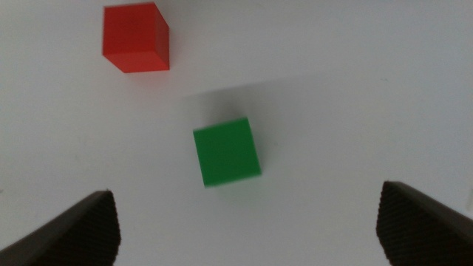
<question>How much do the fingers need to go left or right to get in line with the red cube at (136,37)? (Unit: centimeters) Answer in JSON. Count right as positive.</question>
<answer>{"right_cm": -10.0}</answer>
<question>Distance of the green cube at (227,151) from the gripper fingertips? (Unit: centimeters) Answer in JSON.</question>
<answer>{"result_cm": 16.2}</answer>
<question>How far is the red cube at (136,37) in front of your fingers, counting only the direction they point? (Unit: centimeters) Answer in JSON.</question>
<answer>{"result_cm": 22.2}</answer>
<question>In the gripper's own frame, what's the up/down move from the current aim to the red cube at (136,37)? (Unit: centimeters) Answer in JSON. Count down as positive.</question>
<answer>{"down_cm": -4.9}</answer>
